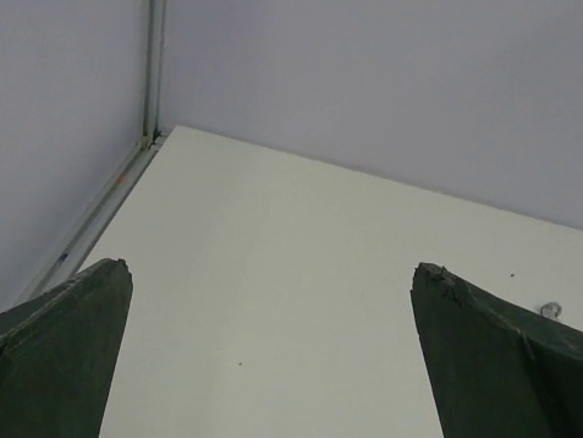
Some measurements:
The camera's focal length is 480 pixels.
Which would the camera see as farther away: pixel x=346, y=373 or pixel x=181, y=240?

pixel x=181, y=240

Tell me the distance from the camera to pixel x=465, y=264. Measure in cm.

71.7

Is pixel x=275, y=383 more distant from the camera than 100 cm? Reply YES or NO.

NO

Given pixel x=128, y=80 and pixel x=216, y=341, return the one closer to the camera.

pixel x=216, y=341

Tell me how far into the scene pixel x=553, y=162 sits, measured from the camera. Measure in cm.

80.3

If I drew a straight line from pixel x=128, y=80 to pixel x=346, y=373, how long would it be? Measure in cm.

52.5

Give the 3D distance separating pixel x=465, y=264 and pixel x=216, y=341. Measure in cm.

39.8

